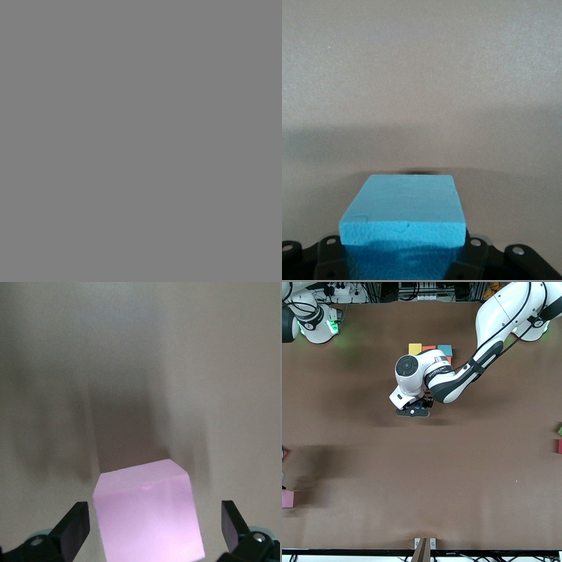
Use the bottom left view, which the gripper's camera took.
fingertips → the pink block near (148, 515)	2.5 cm.
